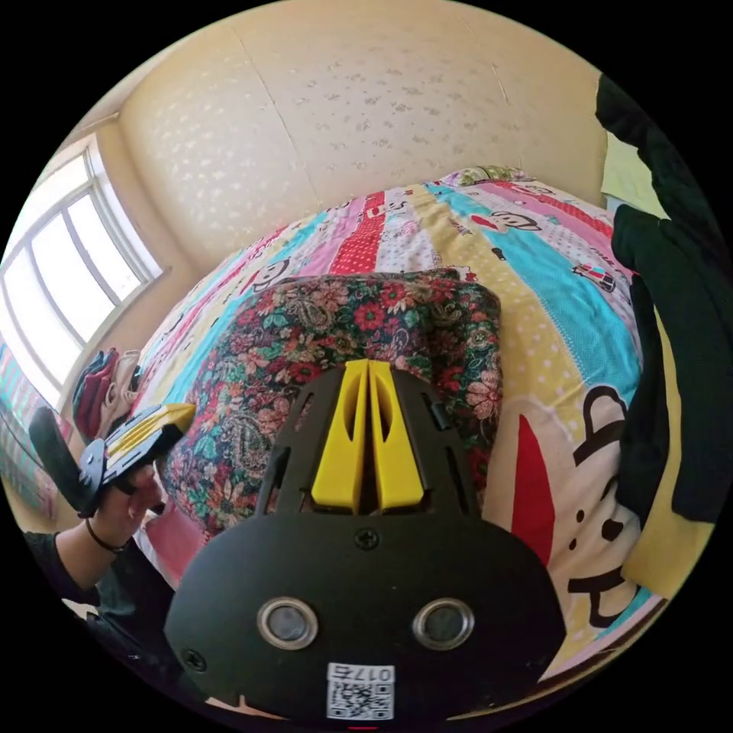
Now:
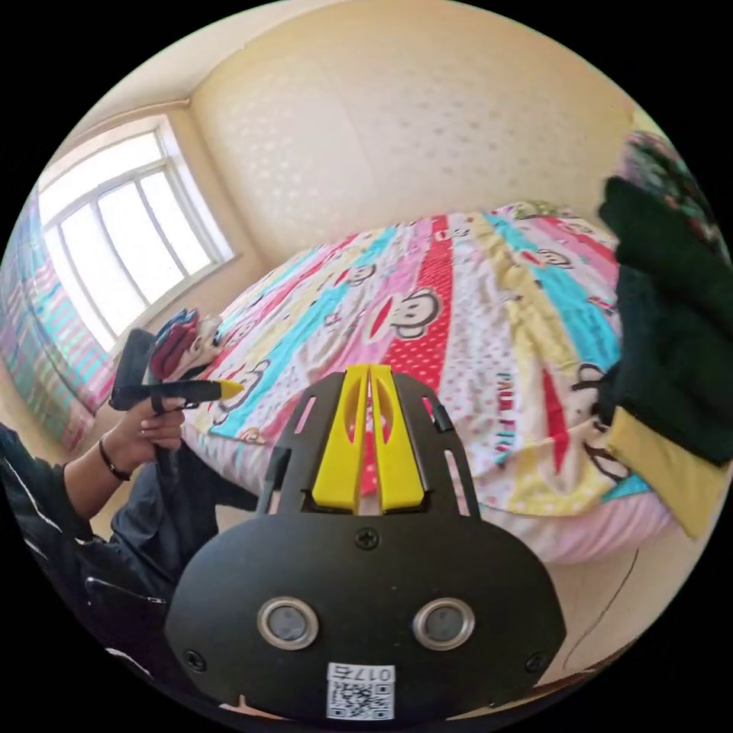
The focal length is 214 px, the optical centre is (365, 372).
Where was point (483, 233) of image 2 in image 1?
[423, 203]
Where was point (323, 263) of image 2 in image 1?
[244, 265]
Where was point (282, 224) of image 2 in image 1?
[208, 227]
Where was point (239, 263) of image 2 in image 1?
[168, 278]
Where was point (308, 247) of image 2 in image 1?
[238, 249]
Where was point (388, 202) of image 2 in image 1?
[316, 186]
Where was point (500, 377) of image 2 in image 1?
hidden
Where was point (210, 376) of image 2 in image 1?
[126, 428]
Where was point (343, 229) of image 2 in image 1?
[272, 223]
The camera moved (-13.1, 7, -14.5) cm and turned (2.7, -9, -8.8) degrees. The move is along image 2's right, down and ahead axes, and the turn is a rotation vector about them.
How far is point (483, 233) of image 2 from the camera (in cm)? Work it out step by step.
In image 1: (423, 203)
Lens distortion: too large to triangulate
Estimated depth ≈ 81.7 cm
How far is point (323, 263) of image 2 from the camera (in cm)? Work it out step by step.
In image 1: (244, 265)
Lens distortion: too large to triangulate
Estimated depth ≈ 116.9 cm
